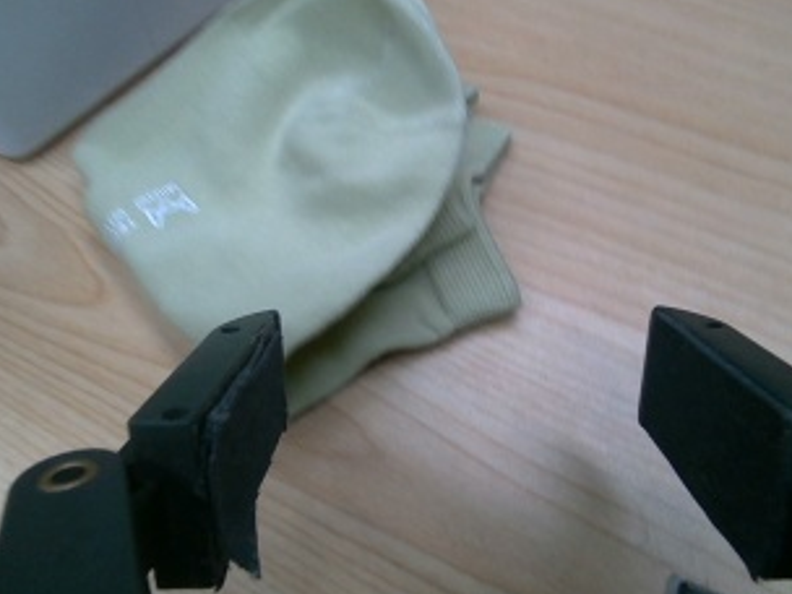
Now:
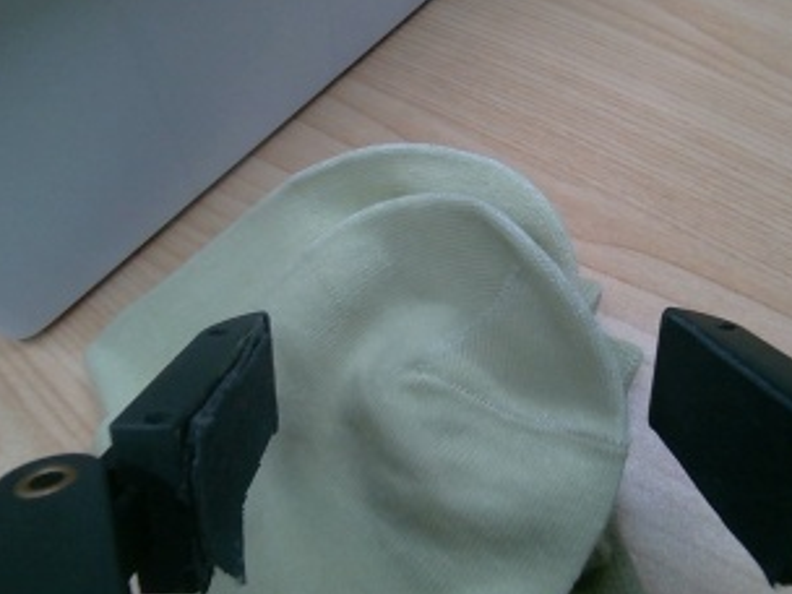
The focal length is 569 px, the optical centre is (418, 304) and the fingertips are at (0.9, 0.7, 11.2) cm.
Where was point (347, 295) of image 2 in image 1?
[275, 76]
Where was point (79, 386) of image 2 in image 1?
[69, 189]
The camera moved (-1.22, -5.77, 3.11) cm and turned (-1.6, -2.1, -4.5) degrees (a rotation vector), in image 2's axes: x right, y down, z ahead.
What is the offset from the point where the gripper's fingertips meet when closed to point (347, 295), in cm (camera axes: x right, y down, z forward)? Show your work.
In image 1: (275, 76)
Lens distortion: small
With the camera's turn undone = (275, 76) rotated by (1.6, 2.1, 4.5) degrees = (314, 49)
Parallax in y = 49 - 295 = -246 px
Pixels from centre = 49 - 304 = -255 px
Depth = (focal length * move down - pixels from centre * move ahead) / parallax = (569 * (-5.77) - (-255) * 3.11) / (-246) = (-3283.13 - (-793.05)) / (-246) = -2490.08 / (-246) = 10.1 cm
Right of the camera = (x - centre x) * depth / focal length = (347 - 418) * 10.1 / 569 = -1.3 cm
Down from the camera = (y - centre y) * depth / focal length = (295 - 304) * 10.1 / 569 = -0.2 cm
From the fingertips = (right, down, depth) - fingertips = (-1.3, -0.2, 10.1) - (0.9, 0.7, 11.2) = (-2.2, -0.9, -1.1) cm
Is that point where the fingertips would close? maybe
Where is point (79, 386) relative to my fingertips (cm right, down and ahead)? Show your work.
In image 1: (69, 189)
Lens distortion: small
With the camera's turn undone = (69, 189) rotated by (1.6, 2.1, 4.5) degrees = (105, 149)
Parallax in y = 149 - 386 = -237 px
Pixels from centre = 149 - 304 = -155 px
Depth = (focal length * move down - pixels from centre * move ahead) / parallax = (569 * (-5.77) - (-155) * 3.11) / (-237) = (-3283.13 - (-482.05)) / (-237) = -2801.08 / (-237) = 11.8 cm
Right of the camera = (x - centre x) * depth / focal length = (79 - 418) * 11.8 / 569 = -7.0 cm
Down from the camera = (y - centre y) * depth / focal length = (386 - 304) * 11.8 / 569 = 1.7 cm
From the fingertips = (right, down, depth) - fingertips = (-7.0, 1.7, 11.8) - (0.9, 0.7, 11.2) = (-7.9, 1.0, 0.6) cm
Is that point where the fingertips would close? no
